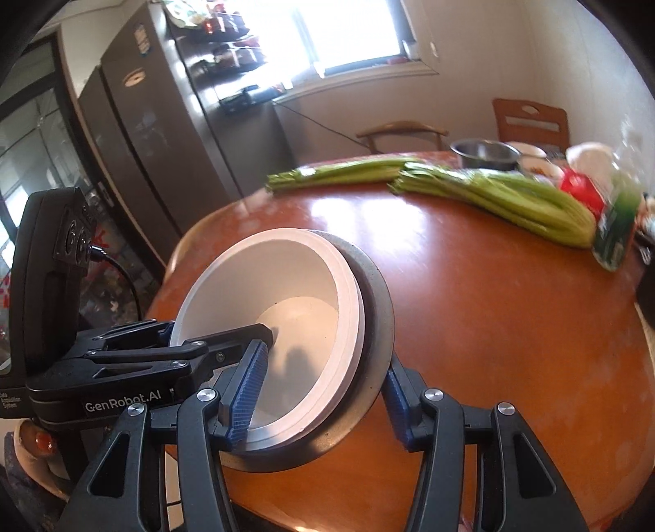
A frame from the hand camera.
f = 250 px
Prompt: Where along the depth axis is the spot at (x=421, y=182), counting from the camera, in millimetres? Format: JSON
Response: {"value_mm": 442}

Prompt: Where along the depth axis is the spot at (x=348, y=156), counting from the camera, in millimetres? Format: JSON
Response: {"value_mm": 1333}

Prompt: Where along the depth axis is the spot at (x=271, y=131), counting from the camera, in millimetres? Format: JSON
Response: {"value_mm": 1178}

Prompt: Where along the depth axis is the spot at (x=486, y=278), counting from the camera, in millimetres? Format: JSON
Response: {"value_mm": 272}

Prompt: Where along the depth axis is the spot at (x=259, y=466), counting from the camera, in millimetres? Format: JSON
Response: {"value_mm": 81}

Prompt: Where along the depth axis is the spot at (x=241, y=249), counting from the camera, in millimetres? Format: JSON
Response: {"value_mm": 140}

